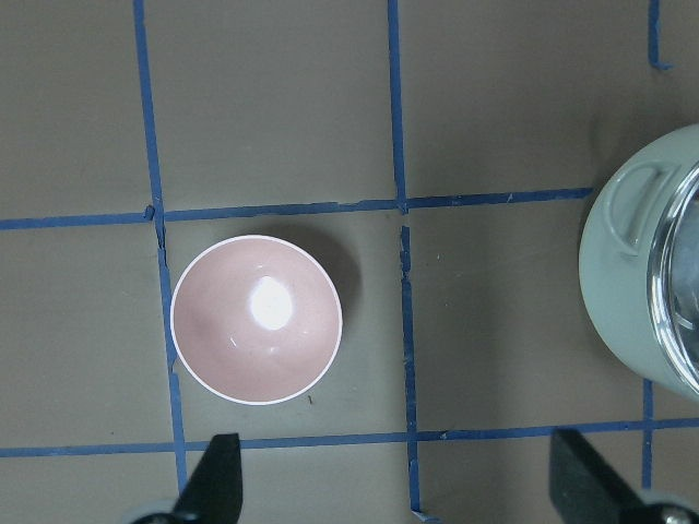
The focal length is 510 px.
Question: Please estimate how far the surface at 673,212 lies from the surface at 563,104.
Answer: About 16.2cm

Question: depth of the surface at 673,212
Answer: About 37.1cm

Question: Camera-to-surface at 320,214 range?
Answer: About 49.5cm

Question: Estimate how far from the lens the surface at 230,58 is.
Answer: About 48.1cm

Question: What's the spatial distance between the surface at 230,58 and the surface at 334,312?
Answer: About 26.1cm

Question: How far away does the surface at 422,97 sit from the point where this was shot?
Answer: About 48.2cm

